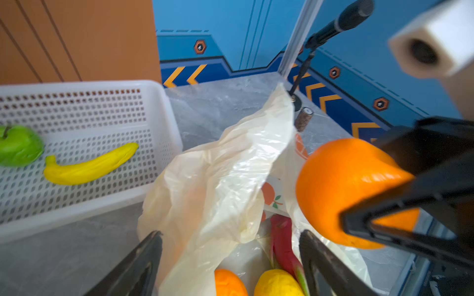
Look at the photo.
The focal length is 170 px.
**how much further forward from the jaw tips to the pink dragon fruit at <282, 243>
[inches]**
4.6

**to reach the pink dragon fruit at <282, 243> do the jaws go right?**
yes

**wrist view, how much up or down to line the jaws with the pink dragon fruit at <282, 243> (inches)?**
down by 7.0

